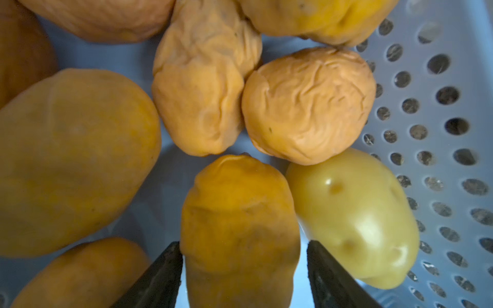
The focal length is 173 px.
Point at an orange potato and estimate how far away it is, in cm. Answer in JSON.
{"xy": [240, 213], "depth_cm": 7.4}
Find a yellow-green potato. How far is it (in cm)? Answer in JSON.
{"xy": [352, 219], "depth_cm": 9.2}
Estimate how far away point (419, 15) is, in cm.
8.3
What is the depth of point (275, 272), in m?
0.07
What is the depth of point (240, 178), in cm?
8.1
